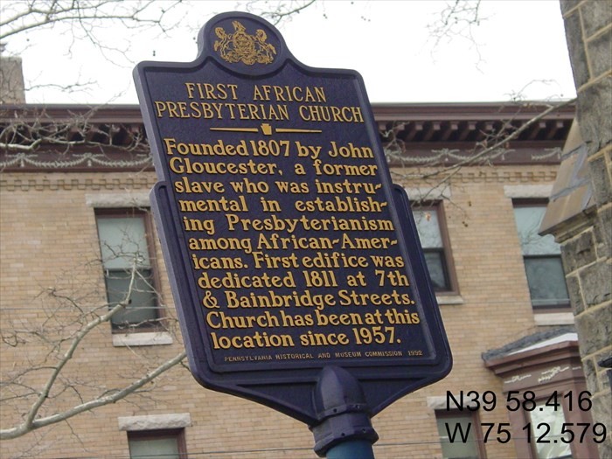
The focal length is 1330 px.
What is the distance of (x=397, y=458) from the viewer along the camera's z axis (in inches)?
956

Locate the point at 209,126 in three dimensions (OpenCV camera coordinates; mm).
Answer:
(-539, -576, 7441)

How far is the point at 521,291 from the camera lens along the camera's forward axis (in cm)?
2639

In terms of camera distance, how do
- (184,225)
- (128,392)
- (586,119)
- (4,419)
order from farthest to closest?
(4,419), (128,392), (586,119), (184,225)

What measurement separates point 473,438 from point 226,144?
62.3 ft

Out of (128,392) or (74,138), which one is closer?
(128,392)

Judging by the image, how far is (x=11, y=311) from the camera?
22469 millimetres

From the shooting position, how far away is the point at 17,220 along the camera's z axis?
914 inches

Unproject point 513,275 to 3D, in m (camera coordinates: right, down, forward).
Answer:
(4.12, 0.92, 26.42)

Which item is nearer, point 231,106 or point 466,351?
point 231,106

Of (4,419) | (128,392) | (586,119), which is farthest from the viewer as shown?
(4,419)

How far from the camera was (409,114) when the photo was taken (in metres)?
26.5

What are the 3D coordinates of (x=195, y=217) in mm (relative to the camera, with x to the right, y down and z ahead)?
(-593, -66, 7145)

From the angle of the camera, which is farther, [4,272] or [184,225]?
[4,272]

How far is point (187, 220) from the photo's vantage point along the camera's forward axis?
7109mm

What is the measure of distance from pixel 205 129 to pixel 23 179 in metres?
16.8

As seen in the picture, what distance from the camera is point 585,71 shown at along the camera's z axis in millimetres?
10953

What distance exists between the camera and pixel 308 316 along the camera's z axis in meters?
7.06

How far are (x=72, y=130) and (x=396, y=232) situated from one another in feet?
53.7

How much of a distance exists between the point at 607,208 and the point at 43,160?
15.1 metres

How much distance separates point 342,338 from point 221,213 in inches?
36.8

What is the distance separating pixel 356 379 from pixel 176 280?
3.53 ft

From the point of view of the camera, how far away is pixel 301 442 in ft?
77.7
